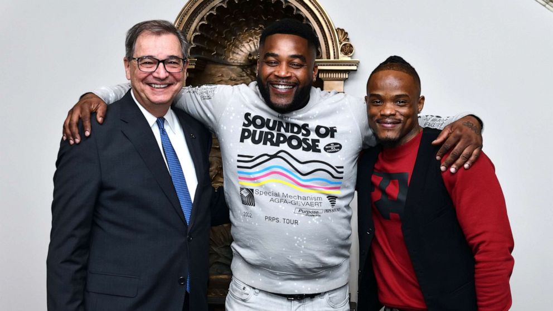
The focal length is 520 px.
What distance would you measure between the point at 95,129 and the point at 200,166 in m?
0.36

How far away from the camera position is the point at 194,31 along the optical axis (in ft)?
9.23

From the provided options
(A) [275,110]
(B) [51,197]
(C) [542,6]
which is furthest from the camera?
(B) [51,197]

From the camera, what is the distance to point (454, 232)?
1.63 metres

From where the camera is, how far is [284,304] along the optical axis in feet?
5.80

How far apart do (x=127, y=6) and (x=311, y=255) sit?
2.02 metres

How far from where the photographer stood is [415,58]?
2.69 meters

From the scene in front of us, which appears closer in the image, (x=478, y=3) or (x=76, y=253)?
(x=76, y=253)

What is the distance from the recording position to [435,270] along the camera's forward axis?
162 cm

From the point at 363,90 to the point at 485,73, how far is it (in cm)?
62

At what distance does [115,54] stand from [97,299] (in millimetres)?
1879

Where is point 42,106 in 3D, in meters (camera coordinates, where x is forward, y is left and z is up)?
(3.14, 1.43, 0.30)

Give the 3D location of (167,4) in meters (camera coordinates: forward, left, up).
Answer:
(2.99, 0.63, 0.87)

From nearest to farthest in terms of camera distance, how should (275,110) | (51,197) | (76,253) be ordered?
(76,253) < (275,110) < (51,197)

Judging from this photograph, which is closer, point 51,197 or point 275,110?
point 275,110

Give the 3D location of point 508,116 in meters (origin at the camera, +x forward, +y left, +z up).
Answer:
(2.62, -1.18, 0.20)

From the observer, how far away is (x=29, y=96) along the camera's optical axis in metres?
3.14

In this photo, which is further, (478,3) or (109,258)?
(478,3)

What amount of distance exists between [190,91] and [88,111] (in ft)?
1.54

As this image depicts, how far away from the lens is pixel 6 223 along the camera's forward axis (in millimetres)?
3193

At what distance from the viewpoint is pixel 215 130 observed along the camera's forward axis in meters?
1.93

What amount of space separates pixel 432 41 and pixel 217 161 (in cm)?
136

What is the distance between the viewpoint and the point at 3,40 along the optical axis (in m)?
3.14
